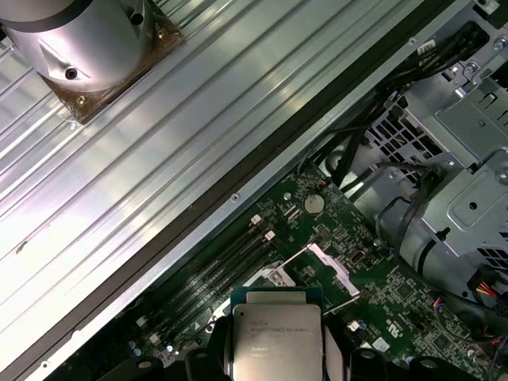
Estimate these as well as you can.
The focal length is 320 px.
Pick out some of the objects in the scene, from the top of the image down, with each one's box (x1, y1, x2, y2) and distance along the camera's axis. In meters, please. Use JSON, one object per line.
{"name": "brown mounting plate", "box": [41, 0, 185, 124], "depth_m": 0.361}
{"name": "silver cylindrical robot base", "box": [6, 0, 154, 92], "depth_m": 0.317}
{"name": "black cable", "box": [331, 128, 367, 187], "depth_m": 0.334}
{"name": "black cable", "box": [341, 162, 430, 193], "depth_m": 0.283}
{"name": "green circuit board", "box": [94, 168, 487, 379], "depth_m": 0.306}
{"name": "black memory slot", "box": [156, 237, 263, 328], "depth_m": 0.316}
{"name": "black cable", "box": [417, 240, 437, 275], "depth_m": 0.314}
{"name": "black memory slot", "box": [165, 242, 270, 340], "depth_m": 0.313}
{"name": "black cable", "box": [434, 308, 500, 344], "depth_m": 0.301}

